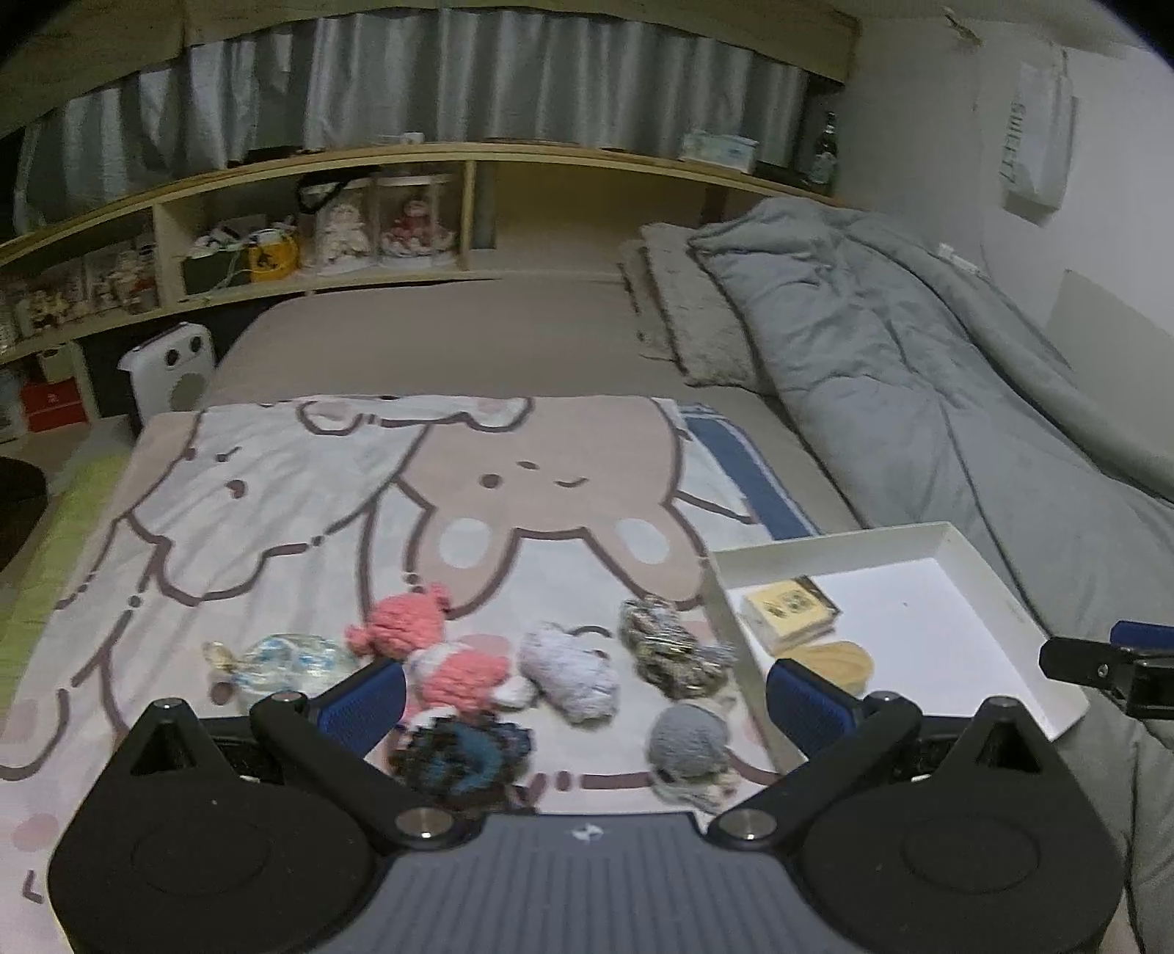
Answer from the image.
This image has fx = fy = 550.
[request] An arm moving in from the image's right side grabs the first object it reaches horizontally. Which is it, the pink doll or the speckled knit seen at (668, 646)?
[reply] the speckled knit
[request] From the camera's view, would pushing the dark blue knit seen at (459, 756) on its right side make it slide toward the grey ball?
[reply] no
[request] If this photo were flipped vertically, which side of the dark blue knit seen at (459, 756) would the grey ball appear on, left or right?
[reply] right
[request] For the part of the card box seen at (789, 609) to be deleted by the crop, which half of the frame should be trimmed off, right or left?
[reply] right
